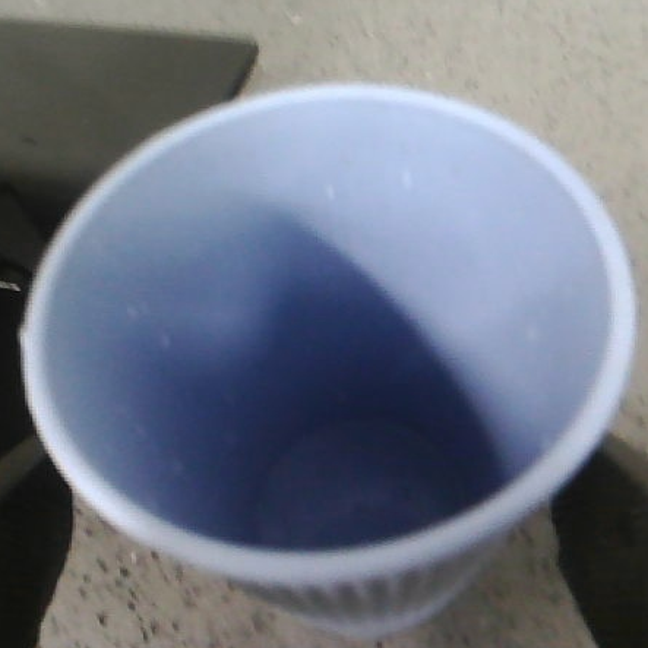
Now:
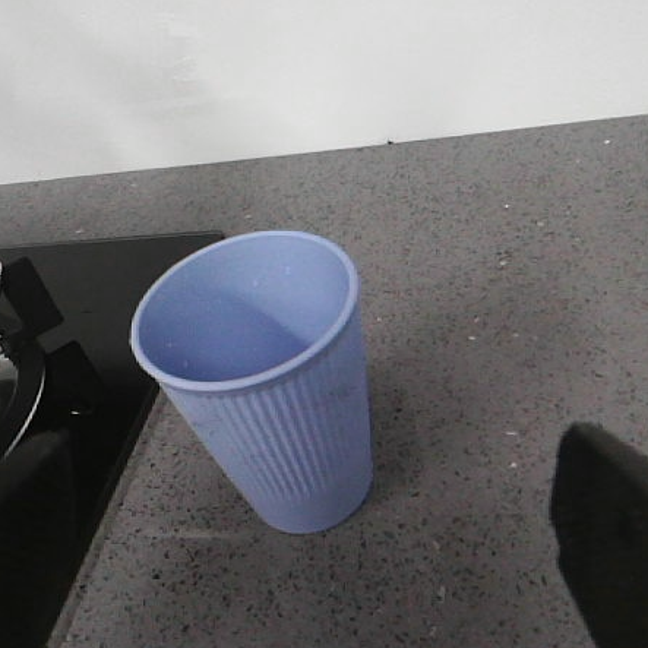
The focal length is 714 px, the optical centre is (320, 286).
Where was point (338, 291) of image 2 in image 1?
[537, 261]
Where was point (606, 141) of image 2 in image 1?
out of view
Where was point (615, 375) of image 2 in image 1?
out of view
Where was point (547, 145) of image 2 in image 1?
out of view
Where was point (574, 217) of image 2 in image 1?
out of view
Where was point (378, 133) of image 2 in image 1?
out of view
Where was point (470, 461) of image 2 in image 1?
out of view
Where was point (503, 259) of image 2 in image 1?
out of view
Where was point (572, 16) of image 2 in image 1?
out of view
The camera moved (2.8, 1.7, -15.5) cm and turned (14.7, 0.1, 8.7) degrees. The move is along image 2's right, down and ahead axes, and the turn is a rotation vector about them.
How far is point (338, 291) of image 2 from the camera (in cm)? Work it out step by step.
Same point in image 1: (537, 261)
Lens distortion: small
With the camera's turn undone = (537, 261) rotated by (-14.7, -0.1, -8.7) degrees = (547, 412)
Shift in x = 547 − 338 = 209 px
Pixels from centre = 547 − 320 = 227 px
Depth = (focal length × move right − pixels from centre × move ahead) / shift = (714 × 2.8 − 227 × (-15.5)) / 209 = (1999.2 − (-3518.5)) / 209 = 5517.7 / 209 = 26.4 cm
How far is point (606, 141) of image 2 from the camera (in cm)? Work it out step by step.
Same point in image 1: out of view, so can't triangulate
Estimated depth ≈ 46.3 cm
